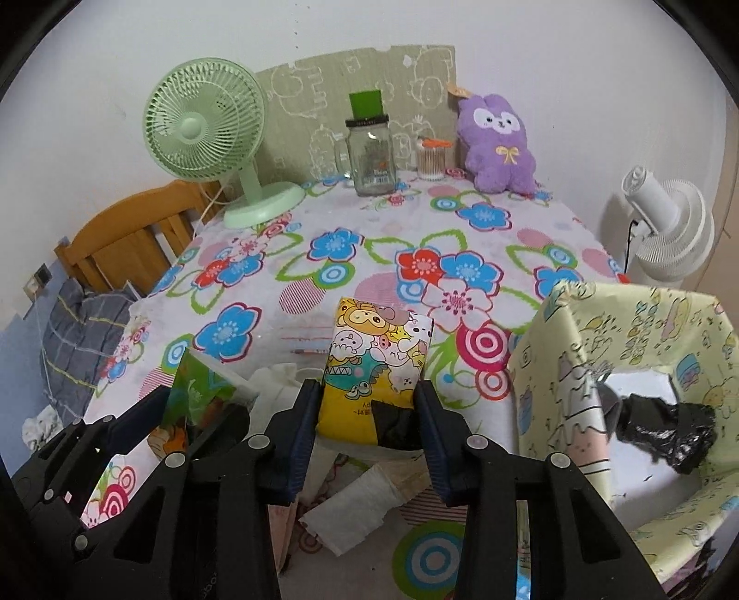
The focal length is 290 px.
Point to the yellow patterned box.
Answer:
(577,323)

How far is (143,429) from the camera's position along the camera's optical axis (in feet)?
0.36

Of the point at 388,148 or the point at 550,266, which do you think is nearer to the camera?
the point at 550,266

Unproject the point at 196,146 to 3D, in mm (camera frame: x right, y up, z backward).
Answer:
(-251, 250, -305)

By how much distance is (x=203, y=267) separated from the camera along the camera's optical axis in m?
0.39

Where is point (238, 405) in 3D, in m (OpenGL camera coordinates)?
(-0.061, -0.042, -0.120)

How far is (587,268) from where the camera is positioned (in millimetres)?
269

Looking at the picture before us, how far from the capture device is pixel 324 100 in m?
0.44

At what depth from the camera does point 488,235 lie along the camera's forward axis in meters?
0.34

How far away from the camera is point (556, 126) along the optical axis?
16.38 inches

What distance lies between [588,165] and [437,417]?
29.60 inches

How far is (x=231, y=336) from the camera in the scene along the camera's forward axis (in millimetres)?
275

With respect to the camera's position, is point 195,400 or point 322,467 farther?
point 322,467

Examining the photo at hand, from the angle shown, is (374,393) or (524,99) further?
(524,99)

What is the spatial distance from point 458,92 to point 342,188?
1.010ft

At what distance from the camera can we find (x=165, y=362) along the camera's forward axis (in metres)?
0.26

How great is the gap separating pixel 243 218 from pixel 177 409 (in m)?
0.42

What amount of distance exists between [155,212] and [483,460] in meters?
0.85
